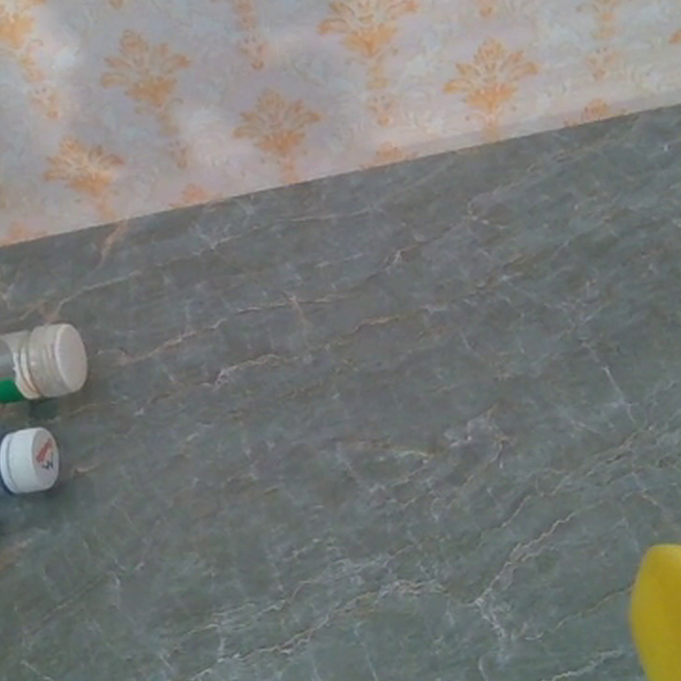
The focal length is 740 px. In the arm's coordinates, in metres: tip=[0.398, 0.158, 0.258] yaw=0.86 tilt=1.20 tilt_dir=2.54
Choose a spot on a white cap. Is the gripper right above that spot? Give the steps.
White cap: pixel (31, 449)
Going straight down, the gripper lands: below the picture
Error right in the picture ≈ -0.174 m
Error up in the picture ≈ 0.158 m
Picture right, in the arm's axes = (cos(yaw), sin(yaw)) = (cos(0.86), sin(0.86)) = (0.652, 0.758)
Picture up, in the arm's axes = (-sin(yaw), cos(yaw)) = (-0.758, 0.652)
Move = error right × picture right + error up × picture up = -0.174 × (0.652, 0.758) + 0.158 × (-0.758, 0.652) = (-0.233, -0.029) m
Goal = tip + move = (0.398, 0.158) + (-0.233, -0.029) = (0.165, 0.129) m
Distance to move = √((-0.233)² + (-0.029)²) = 0.235 m
Lined up (within 0.02 m)? 0.235 ≥ 0.02, so no
